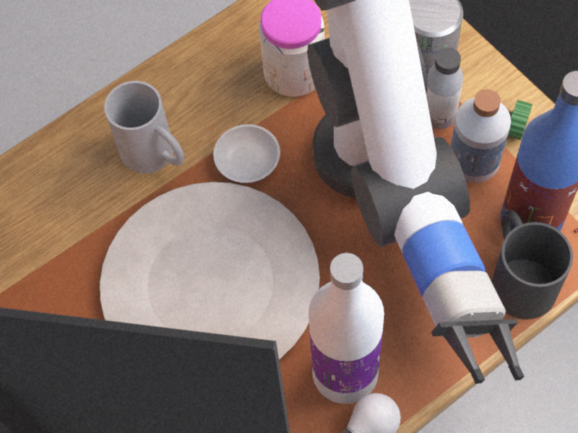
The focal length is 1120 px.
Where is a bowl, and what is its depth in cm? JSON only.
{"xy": [246, 153], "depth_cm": 142.6}
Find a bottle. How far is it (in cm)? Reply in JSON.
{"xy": [548, 163], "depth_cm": 118.6}
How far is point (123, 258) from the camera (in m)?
1.359
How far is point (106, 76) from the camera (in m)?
2.351
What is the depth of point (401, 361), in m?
1.300
